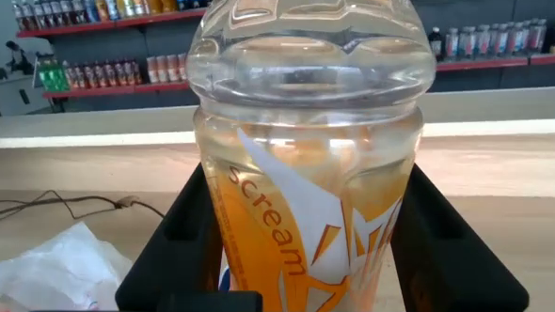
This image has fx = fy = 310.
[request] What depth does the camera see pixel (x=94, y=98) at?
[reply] around 6.9 feet
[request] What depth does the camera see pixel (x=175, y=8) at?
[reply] around 5.8 feet
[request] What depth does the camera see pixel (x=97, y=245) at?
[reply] around 1.3 feet
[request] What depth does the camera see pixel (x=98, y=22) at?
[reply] around 5.8 feet
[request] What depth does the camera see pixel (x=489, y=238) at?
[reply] around 1.3 feet
